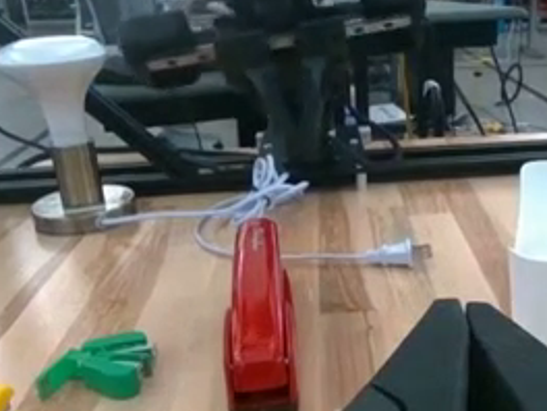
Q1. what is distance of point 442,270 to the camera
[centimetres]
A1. 53.7 centimetres

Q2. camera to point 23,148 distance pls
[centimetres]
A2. 90.3 centimetres

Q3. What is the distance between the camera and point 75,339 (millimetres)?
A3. 495 millimetres

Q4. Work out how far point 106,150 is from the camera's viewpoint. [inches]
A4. 34.2 inches

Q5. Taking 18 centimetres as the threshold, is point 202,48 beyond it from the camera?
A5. yes

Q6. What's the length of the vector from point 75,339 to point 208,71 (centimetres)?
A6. 20.4 centimetres

